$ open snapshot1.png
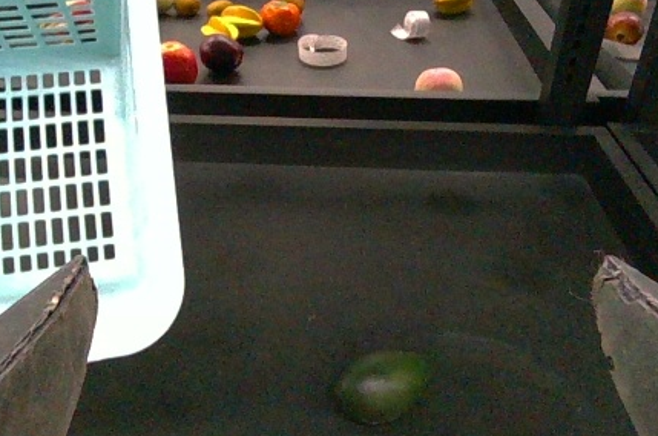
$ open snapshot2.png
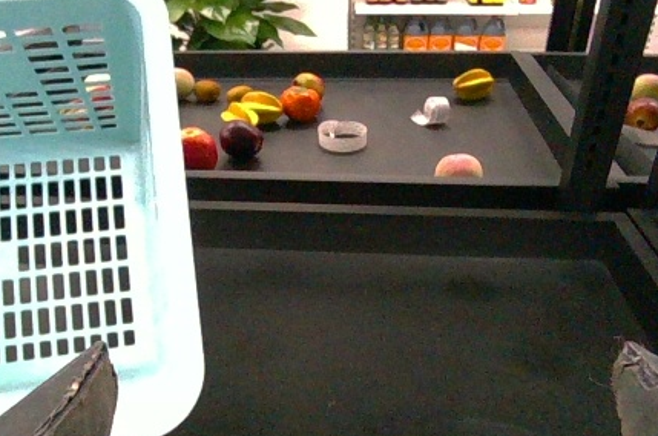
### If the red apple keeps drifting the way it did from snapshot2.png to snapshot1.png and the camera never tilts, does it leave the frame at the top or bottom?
top

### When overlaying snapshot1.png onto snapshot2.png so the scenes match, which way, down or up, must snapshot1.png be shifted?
down

